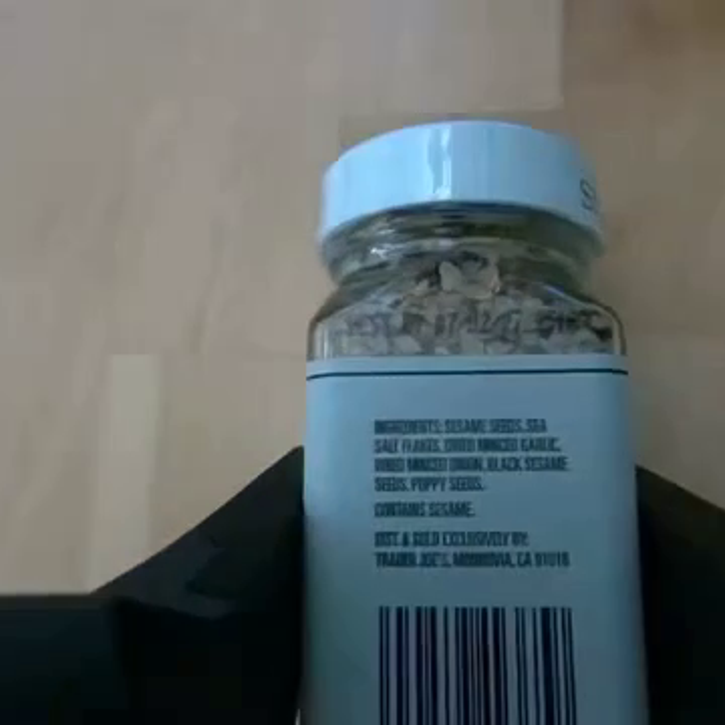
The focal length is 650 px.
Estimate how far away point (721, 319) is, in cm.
12.4
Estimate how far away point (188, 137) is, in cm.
14.4
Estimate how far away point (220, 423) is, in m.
0.130
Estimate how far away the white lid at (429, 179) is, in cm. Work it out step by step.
Actual span ~ 3.8 cm
Opposite edges: (324, 180), (592, 178)
Span in the image = sqrt((592 - 324)**2 + (180 - 178)**2) = 268 px
Distance from the camera = focal length * actual span / span in the image = 650 * 3.8 / 268 = 9.2 cm
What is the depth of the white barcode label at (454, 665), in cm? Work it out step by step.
Actual span ~ 2.3 cm
Opposite edges: (379, 665), (574, 665)
Span in the image = 574 - 379 = 195 px
Distance from the camera = focal length * actual span / span in the image = 650 * 2.3 / 195 = 7.7 cm
